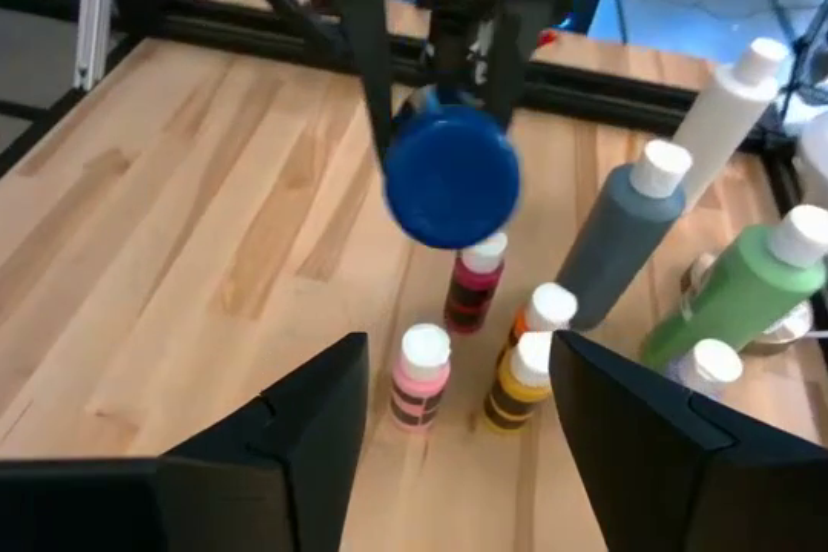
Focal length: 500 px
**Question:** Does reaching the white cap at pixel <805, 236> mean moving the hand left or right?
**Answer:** right

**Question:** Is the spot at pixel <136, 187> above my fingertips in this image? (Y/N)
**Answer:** Y

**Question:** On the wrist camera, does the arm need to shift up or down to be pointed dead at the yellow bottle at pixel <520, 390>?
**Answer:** down

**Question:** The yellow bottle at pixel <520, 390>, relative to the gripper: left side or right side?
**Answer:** right

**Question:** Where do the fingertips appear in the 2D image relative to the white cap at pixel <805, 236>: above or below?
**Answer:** below

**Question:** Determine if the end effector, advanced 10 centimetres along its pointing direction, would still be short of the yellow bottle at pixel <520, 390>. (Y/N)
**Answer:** Y

